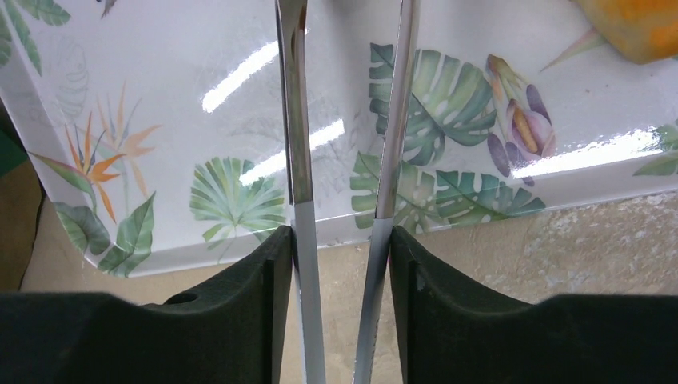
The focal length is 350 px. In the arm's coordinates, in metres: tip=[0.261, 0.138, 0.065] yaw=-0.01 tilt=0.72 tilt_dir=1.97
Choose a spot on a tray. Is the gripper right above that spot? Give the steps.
Tray: pixel (140, 80)
Spot straight below the gripper: (371, 204)
Error right in the image ≈ -0.148 m
Error up in the image ≈ 0.071 m
Image right, in the arm's axes = (cos(yaw), sin(yaw)) = (cos(-0.01), sin(-0.01)) = (1.000, -0.010)
Image up, in the arm's axes = (-sin(yaw), cos(yaw)) = (0.010, 1.000)
Move = error right × image right + error up × image up = -0.148 × (1.000, -0.010) + 0.071 × (0.010, 1.000) = (-0.147, 0.072) m
Goal = tip + move = (0.261, 0.138) + (-0.147, 0.072) = (0.114, 0.210) m
Distance to move = √((-0.147)² + 0.072²) = 0.164 m
Lined up (within 0.02 m)? 0.164 ≥ 0.02, so no
